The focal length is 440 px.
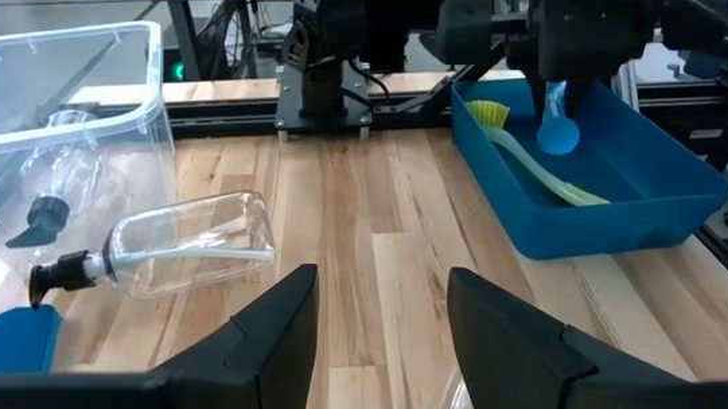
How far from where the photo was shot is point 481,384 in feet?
0.284

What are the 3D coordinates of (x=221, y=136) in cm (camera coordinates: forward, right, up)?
(59.3, -19.6, 9.3)

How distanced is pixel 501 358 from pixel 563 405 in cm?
1.8

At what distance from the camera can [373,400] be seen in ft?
0.997

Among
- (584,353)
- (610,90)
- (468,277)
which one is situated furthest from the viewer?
(610,90)

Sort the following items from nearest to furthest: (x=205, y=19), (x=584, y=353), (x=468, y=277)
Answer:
(x=584, y=353) < (x=468, y=277) < (x=205, y=19)

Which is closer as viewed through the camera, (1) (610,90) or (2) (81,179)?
(2) (81,179)

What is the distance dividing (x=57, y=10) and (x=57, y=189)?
4596 mm

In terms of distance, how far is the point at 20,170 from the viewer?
315mm

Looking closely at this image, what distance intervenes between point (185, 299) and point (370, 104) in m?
0.362

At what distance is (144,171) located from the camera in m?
0.361

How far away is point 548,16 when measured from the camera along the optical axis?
0.917ft

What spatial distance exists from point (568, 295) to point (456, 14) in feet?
0.828

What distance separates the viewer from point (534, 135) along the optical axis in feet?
1.913

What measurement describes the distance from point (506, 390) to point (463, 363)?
0.064ft

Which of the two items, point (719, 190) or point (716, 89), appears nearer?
point (719, 190)

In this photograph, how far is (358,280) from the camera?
39.1 cm

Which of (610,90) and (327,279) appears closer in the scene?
(327,279)

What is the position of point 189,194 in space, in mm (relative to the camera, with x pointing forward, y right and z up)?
(492, -200, 12)

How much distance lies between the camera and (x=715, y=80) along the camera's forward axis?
2.224 feet

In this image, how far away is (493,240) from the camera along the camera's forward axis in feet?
1.422

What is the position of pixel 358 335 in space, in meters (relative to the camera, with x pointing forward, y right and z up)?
(0.346, -0.005, -0.105)

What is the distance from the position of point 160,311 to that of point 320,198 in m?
0.200
